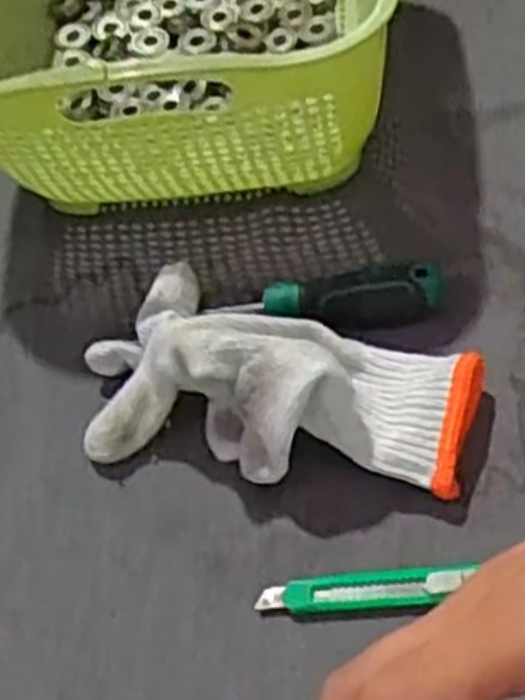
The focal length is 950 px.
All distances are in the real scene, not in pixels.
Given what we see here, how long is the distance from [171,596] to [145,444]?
78 mm

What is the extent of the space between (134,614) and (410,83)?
1.097ft

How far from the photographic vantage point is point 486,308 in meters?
0.479

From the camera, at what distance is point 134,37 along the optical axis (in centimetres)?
59.6

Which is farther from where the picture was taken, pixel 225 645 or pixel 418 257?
pixel 418 257

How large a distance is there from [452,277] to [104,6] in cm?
28.8

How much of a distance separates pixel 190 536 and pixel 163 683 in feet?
0.223

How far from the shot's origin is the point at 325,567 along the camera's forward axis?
1.354 ft

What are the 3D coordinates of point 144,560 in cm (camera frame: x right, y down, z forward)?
(-5.3, 9.6, 43.0)

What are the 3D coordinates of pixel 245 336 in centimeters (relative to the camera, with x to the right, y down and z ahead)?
(-0.7, -0.5, 42.8)

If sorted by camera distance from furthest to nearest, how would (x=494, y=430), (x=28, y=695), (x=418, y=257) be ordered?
(x=418, y=257)
(x=494, y=430)
(x=28, y=695)

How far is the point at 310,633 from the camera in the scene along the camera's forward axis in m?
0.398

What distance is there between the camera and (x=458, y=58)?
22.32 inches

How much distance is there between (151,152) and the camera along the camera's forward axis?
48.6cm

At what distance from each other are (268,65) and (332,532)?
0.675ft

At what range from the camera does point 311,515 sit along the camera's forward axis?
0.428 m

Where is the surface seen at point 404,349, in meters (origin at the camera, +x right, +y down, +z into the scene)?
(0.070, 0.000, 0.464)

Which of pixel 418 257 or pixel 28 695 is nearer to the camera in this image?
pixel 28 695

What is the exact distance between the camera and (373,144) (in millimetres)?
541

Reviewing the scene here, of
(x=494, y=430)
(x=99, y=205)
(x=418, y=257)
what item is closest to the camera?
(x=494, y=430)

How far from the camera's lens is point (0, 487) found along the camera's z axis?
1.533ft

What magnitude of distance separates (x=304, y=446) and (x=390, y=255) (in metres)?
0.123
